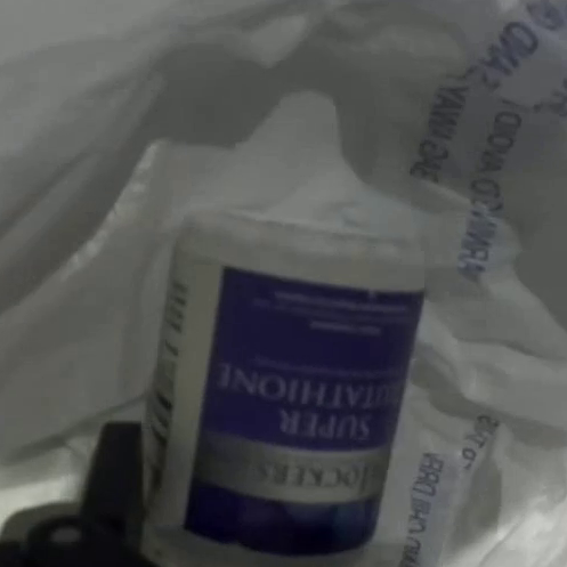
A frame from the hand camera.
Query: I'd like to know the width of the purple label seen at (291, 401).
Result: 36 mm
